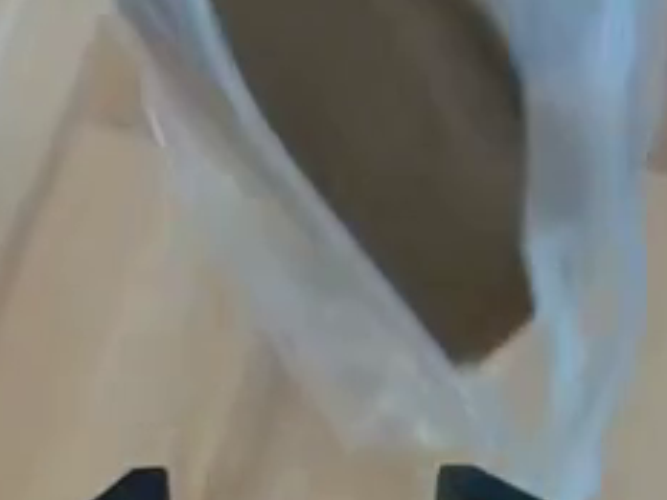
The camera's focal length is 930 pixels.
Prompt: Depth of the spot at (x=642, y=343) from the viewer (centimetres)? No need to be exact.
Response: It's about 32 cm away.

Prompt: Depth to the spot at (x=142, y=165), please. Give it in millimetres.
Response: Depth: 361 mm.

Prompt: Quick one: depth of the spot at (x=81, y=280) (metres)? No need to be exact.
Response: Maybe 0.34 m.

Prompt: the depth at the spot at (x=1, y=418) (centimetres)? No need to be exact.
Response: Roughly 32 cm from the viewpoint.

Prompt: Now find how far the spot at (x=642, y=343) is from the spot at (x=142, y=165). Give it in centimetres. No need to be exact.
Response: approx 19 cm

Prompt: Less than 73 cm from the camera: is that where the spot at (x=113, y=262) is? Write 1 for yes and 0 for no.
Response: 1

